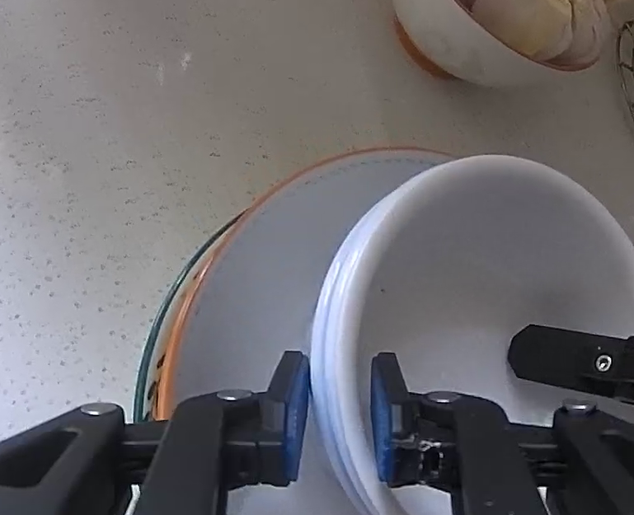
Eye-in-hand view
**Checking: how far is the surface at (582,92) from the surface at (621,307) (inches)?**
8.7 in

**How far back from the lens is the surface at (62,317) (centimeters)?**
19.4 cm

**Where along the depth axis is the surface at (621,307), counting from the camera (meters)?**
0.180 m

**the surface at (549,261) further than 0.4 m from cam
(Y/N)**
N

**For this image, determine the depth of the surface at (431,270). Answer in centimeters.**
17.3 cm

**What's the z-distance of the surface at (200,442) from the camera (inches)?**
3.4 in

